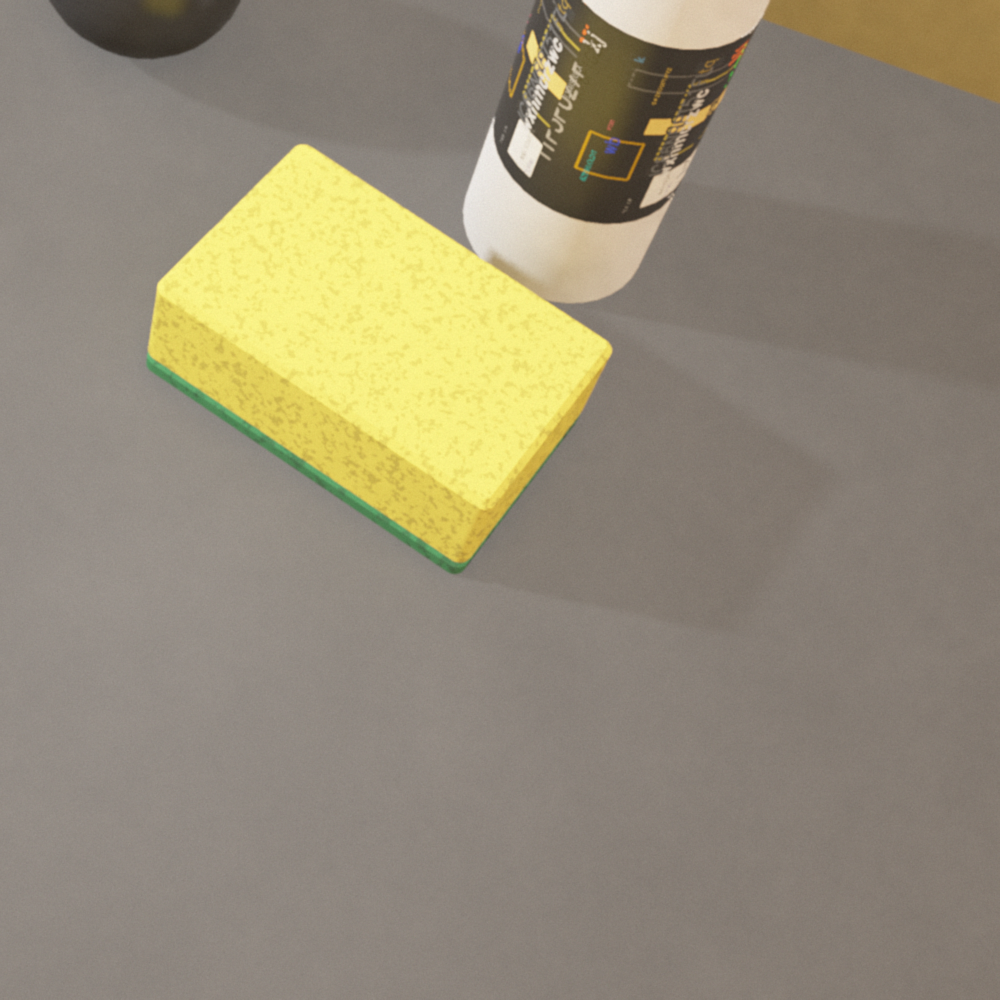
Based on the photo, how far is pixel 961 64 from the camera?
27.38 inches

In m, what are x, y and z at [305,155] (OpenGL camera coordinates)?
(-0.057, 0.100, -0.563)

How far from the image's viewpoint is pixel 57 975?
1.530ft

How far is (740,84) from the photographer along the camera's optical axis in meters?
0.679

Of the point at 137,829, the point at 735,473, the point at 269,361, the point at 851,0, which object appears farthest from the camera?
the point at 851,0

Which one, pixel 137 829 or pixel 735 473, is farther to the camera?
pixel 735 473

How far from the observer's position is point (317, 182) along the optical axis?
55.9cm

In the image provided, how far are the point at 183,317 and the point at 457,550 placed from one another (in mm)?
99

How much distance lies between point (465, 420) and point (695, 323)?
0.394 ft

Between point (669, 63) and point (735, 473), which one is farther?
point (735, 473)

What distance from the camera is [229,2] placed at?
1.941 ft

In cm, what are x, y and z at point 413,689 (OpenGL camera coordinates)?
(-2.4, -5.2, -52.8)

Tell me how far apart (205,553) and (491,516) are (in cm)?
8.0

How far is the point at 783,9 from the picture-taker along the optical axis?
693mm

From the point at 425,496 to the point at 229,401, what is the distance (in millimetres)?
65

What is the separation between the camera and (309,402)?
1.725 ft

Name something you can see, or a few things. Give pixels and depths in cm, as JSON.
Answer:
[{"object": "sponge", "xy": [374, 355], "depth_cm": 53.2}]

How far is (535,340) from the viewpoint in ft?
1.799
